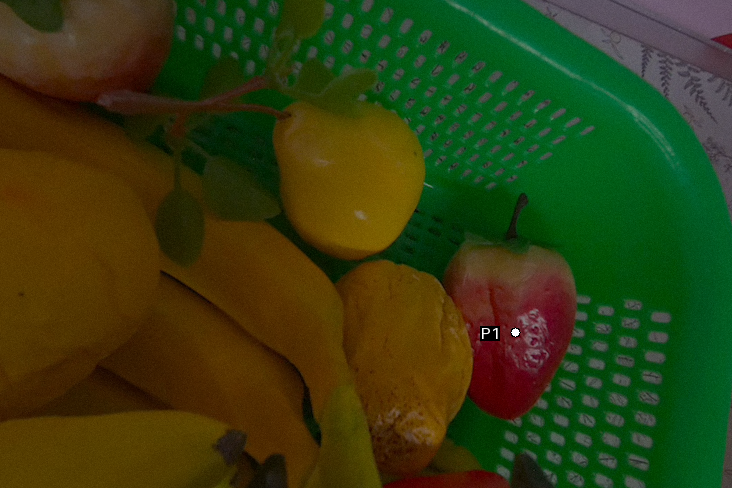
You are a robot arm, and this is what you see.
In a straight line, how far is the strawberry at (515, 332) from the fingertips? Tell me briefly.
Close to 0.11 m.
